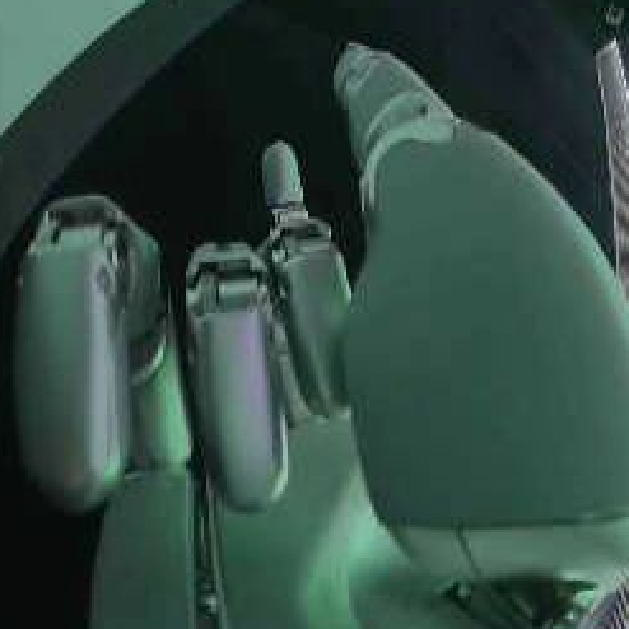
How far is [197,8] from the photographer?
30.3cm

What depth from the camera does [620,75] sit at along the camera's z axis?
146.6 centimetres

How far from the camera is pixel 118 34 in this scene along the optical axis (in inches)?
8.85

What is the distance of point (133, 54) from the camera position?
0.263m

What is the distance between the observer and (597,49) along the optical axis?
1.711 metres

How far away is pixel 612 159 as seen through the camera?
4.611ft

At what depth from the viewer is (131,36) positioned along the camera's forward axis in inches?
9.48

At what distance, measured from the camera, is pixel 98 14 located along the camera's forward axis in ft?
0.591

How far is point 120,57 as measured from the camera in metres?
0.249
